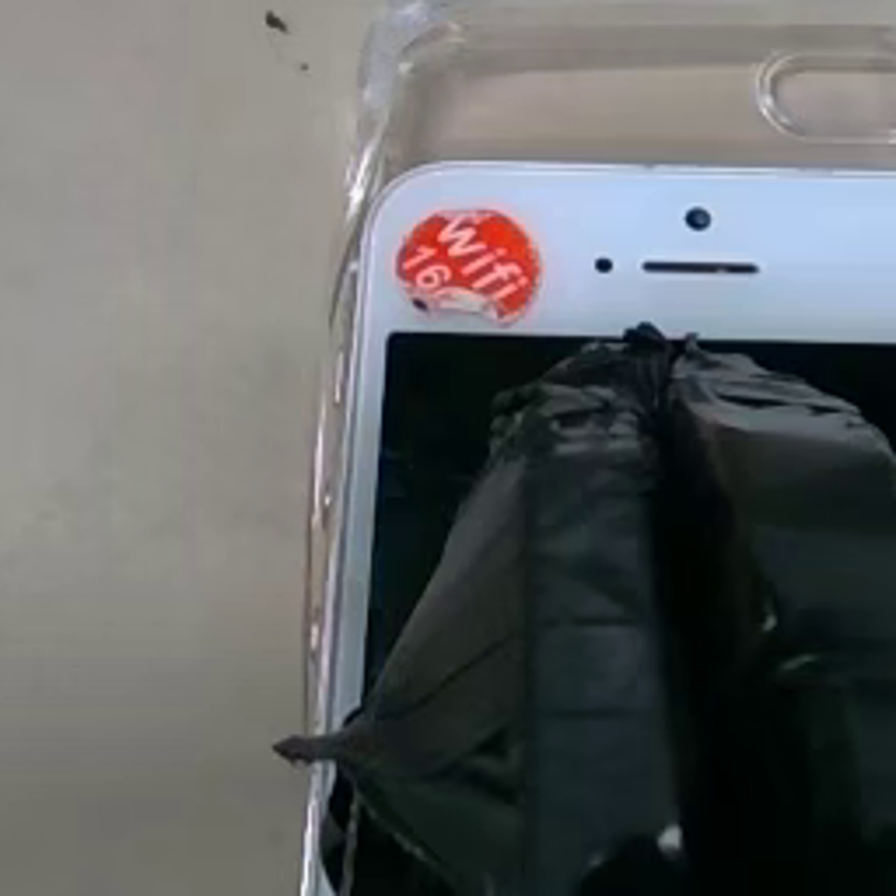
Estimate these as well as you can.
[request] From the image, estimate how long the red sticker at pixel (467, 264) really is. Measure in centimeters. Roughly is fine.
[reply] 1
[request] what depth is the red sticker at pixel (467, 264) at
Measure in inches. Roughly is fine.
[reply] 4
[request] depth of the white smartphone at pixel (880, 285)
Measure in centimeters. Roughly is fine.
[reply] 11
